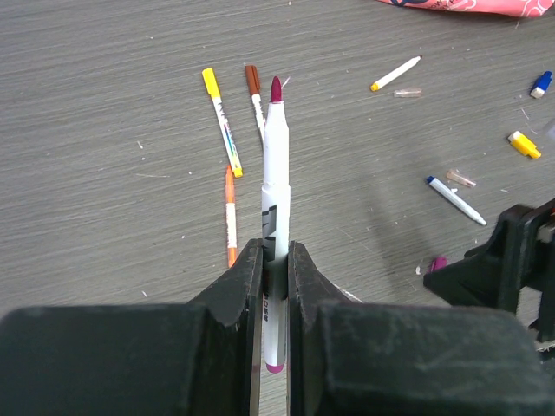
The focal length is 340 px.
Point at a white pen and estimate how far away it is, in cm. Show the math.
Position in the image: (434, 182)
Edge pixels: (429, 178), (485, 225)
Size in pixels = sqrt((485 - 429)^2 + (225 - 178)^2) = 73 px
Actual size ≈ 8.4 cm
Distance = focal length * actual size / size in pixels = 340 * 8.4 / 73 = 39.1 cm
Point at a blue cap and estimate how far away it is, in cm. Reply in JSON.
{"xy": [542, 82], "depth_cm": 43.4}
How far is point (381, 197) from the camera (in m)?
0.392
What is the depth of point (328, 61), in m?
0.429
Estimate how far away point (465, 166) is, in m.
0.409
